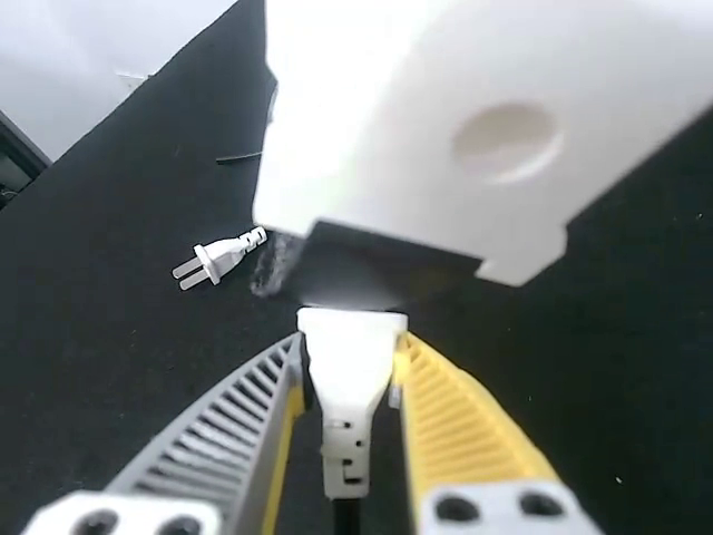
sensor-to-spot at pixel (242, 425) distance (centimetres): 9.0
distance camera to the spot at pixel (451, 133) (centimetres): 6.6
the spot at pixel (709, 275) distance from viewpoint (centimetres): 20.2
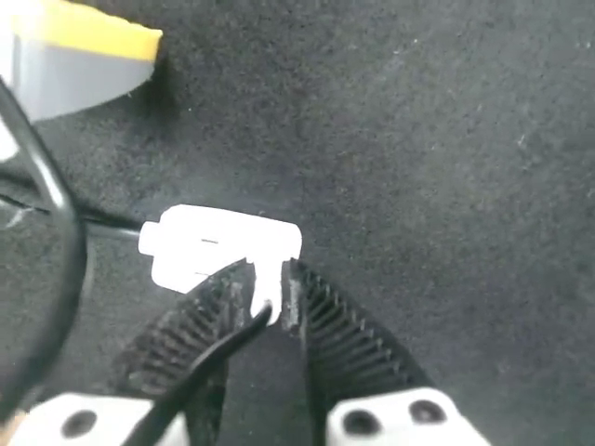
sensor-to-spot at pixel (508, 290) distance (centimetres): 16.4
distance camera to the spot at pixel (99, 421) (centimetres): 7.3
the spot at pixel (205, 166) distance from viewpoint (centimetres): 15.8
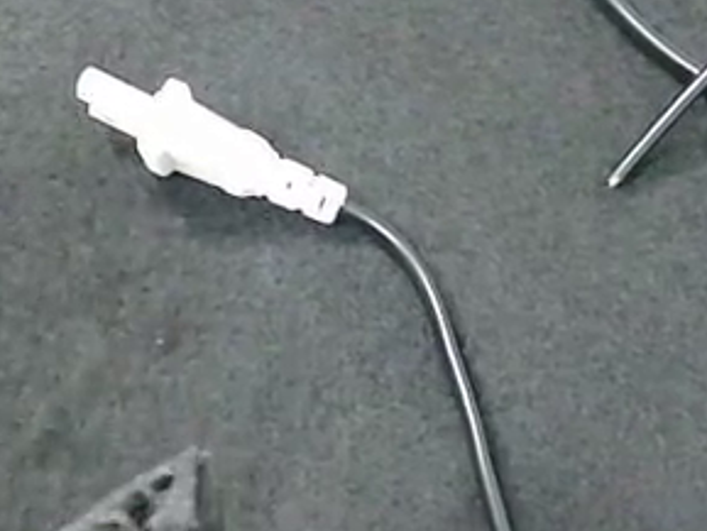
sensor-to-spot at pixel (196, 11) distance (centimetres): 24.2
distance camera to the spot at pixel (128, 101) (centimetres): 20.6
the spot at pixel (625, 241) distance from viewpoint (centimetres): 21.5
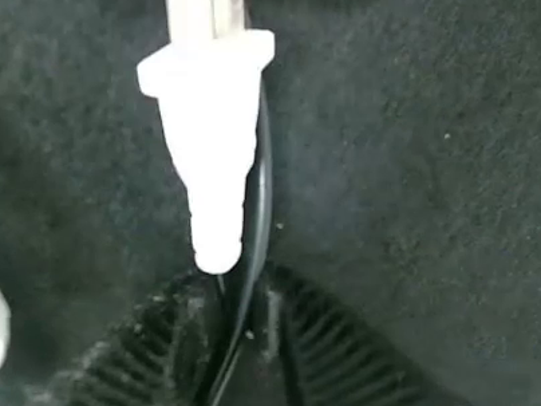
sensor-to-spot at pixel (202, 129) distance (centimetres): 10.8
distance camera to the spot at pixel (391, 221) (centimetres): 14.0
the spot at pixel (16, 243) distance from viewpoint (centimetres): 11.7
